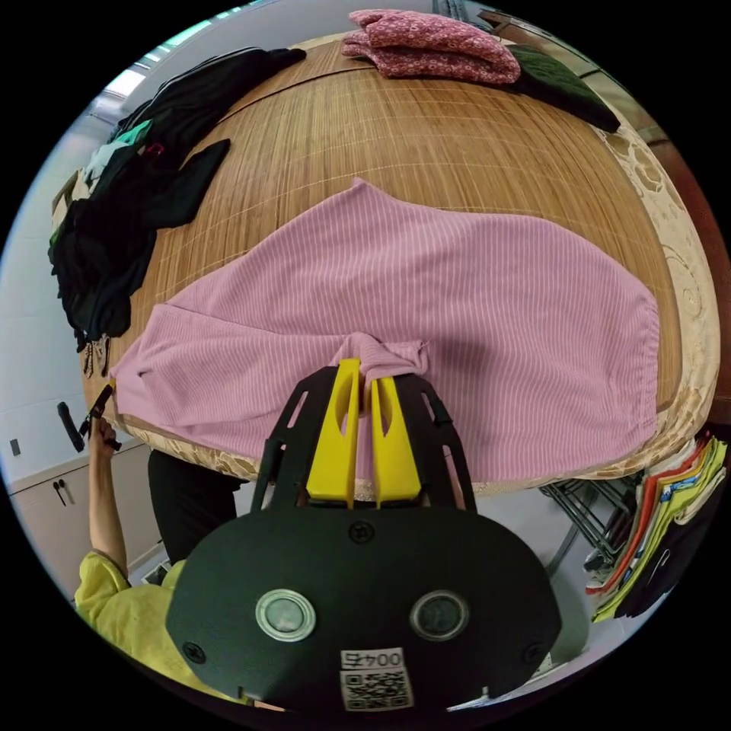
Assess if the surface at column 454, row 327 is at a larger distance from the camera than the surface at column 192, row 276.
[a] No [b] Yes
[a]

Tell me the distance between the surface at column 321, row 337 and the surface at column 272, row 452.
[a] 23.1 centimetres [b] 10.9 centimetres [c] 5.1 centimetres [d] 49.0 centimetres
[b]

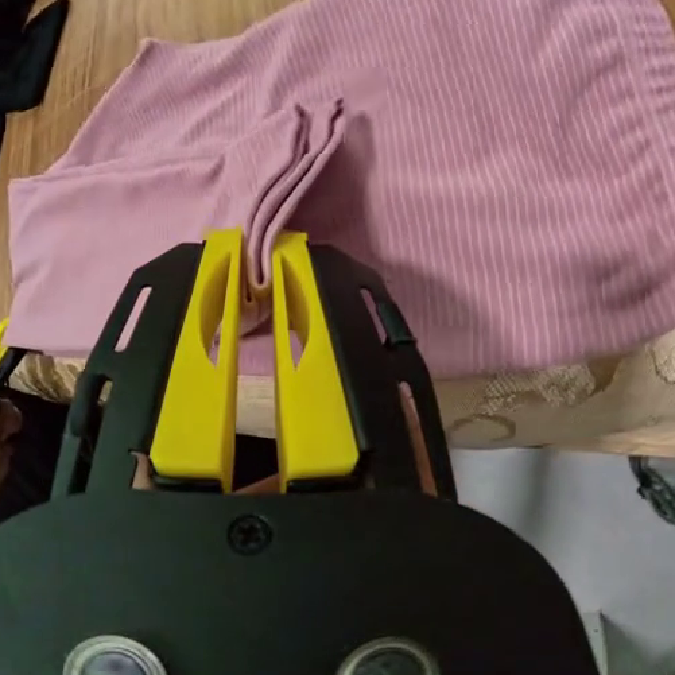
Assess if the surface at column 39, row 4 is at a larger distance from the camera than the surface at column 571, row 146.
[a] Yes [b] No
[a]

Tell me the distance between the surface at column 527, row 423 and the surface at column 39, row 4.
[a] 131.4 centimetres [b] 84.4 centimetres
[b]

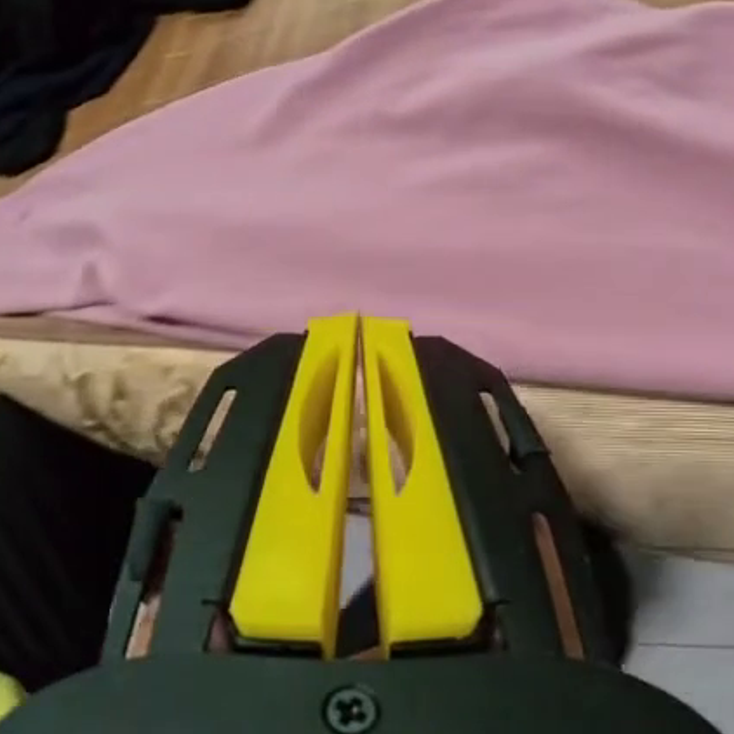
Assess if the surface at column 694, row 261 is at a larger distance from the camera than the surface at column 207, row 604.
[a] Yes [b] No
[a]

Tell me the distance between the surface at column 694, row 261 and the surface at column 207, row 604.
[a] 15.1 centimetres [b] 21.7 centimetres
[b]

